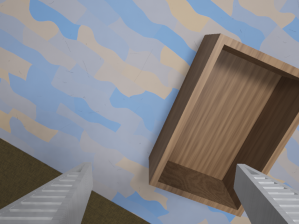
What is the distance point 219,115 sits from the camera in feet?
0.93

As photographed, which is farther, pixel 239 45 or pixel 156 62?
pixel 156 62

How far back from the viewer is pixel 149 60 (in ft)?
0.87

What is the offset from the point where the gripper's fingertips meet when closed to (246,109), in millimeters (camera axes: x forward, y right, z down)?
(145, 105, -39)

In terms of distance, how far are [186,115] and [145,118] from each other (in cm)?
7.4

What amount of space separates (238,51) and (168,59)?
3.22 inches

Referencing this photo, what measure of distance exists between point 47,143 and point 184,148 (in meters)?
0.17

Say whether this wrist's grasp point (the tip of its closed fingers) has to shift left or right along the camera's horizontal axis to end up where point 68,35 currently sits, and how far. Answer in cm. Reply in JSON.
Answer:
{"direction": "left", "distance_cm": 9.5}

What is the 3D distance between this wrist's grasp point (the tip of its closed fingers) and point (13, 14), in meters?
0.24

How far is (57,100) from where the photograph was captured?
27.8 cm

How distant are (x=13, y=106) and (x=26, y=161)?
0.91 m

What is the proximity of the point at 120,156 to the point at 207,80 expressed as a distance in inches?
5.51

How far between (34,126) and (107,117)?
8.9 centimetres

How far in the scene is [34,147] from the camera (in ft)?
0.97

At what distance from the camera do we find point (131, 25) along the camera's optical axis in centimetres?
25.5

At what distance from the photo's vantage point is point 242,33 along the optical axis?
0.847 feet

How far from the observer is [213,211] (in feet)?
1.06

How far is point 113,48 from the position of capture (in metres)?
0.26

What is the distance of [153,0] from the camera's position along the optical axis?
0.815 feet

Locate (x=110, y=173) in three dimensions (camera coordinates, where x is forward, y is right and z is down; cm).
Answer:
(30.7, -5.1, 7.9)

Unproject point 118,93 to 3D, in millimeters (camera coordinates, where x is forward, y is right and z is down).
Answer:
(276, -36, -22)

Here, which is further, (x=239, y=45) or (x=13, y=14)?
(x=13, y=14)

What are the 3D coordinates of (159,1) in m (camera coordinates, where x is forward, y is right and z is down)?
(0.248, 0.010, -0.115)

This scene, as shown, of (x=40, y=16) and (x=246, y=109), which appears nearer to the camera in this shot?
(x=40, y=16)
